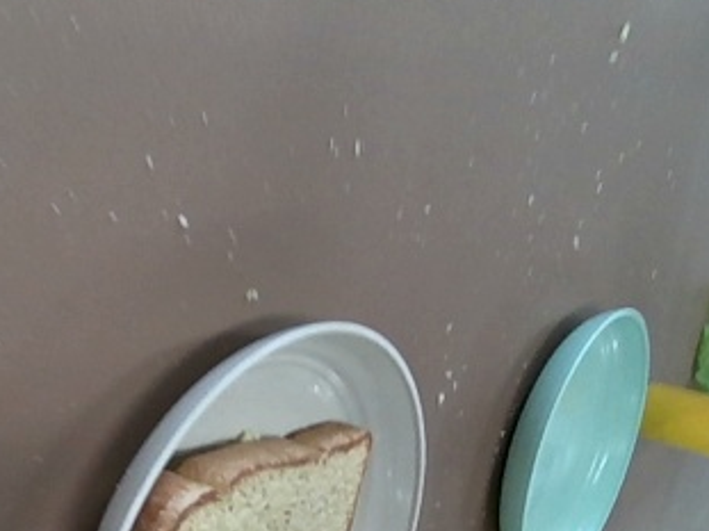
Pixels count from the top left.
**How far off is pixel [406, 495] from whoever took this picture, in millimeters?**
About 404 mm.

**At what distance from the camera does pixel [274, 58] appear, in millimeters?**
About 307 mm.

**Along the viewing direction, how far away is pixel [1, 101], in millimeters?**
About 220 mm.

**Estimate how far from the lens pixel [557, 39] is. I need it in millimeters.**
About 487 mm.

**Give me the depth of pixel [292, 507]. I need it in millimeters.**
About 321 mm.

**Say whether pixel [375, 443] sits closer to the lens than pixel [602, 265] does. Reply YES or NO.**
YES.

